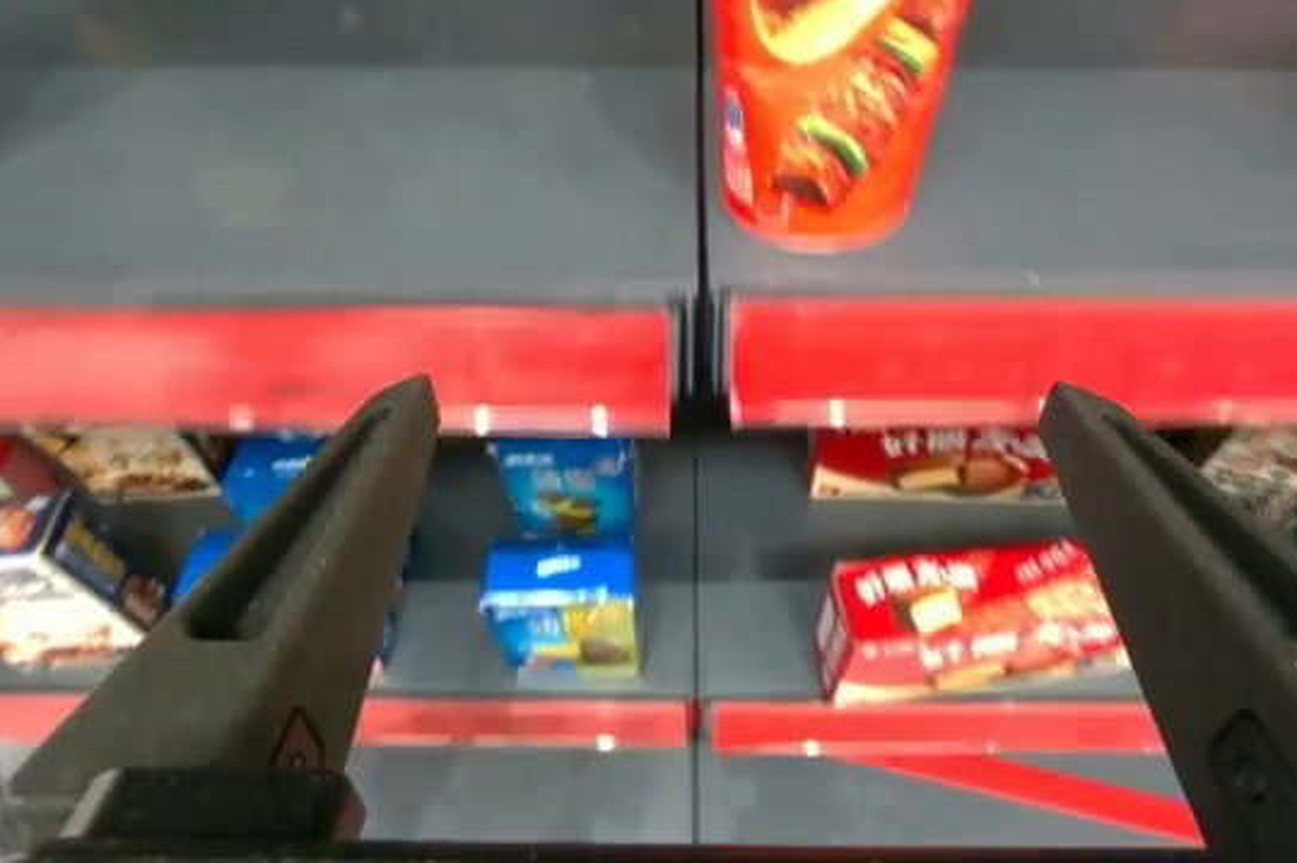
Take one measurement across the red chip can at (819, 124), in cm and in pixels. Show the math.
Actual size ≈ 6.5 cm
Edge pixels: (722, 124), (931, 124)
Apparent size = 931 − 722 = 209 px
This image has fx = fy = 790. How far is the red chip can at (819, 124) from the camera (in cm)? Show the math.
Distance from the camera = focal length × actual size / apparent size = 790 × 6.5 / 209 = 24.6 cm
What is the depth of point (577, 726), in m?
0.608
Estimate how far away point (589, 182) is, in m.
0.296
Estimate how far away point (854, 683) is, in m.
0.554
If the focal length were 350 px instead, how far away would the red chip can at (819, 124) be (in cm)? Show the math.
Distance from the camera = focal length × actual size / apparent size = 350 × 6.5 / 209 = 10.9 cm
